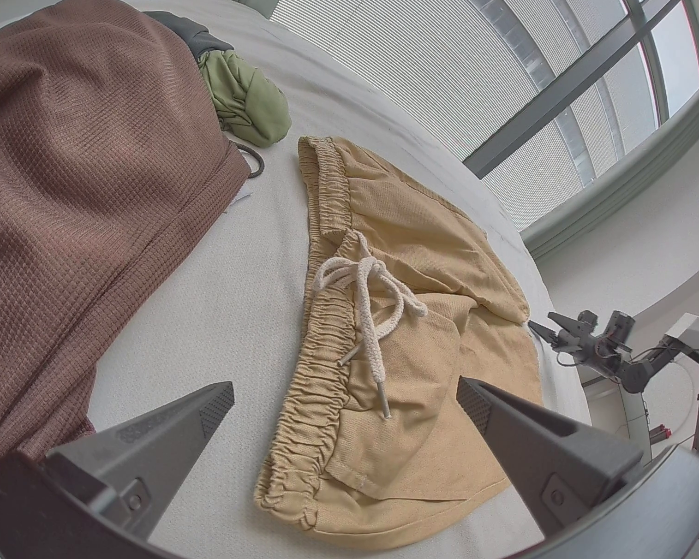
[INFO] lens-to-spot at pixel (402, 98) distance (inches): 40
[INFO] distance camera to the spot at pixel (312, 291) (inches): 6
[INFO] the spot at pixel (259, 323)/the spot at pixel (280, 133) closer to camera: spot at pixel (259, 323)
